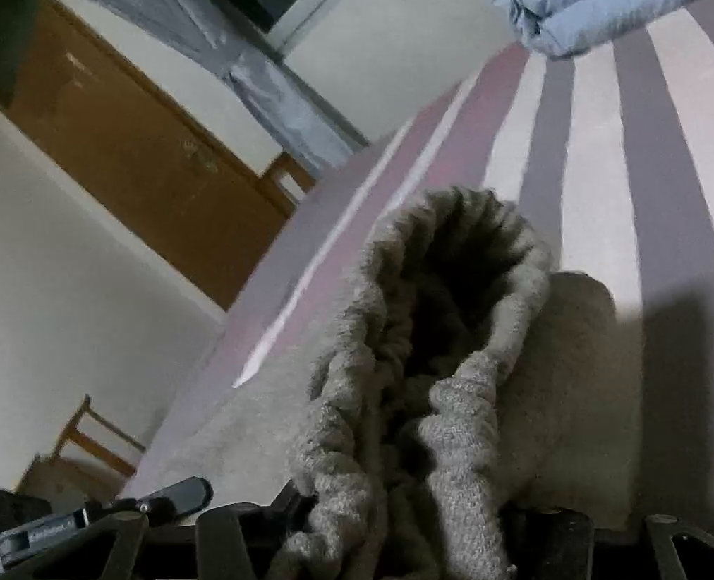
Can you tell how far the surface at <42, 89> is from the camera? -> 6.7 ft.
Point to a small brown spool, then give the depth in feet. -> Not in this picture.
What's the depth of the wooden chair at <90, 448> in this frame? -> 6.1 ft.
